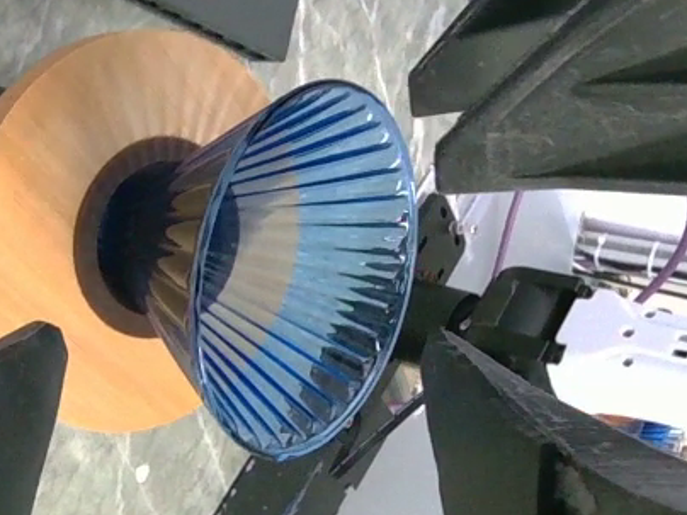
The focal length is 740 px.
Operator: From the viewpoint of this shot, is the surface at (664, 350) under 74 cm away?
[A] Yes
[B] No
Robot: [A] Yes
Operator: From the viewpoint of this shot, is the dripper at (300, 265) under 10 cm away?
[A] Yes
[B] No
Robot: [B] No
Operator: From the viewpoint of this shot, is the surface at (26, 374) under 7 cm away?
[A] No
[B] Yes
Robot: [A] No
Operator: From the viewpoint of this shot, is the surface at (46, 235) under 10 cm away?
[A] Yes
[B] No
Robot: [B] No
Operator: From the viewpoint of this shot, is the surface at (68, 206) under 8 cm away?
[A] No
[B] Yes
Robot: [A] No
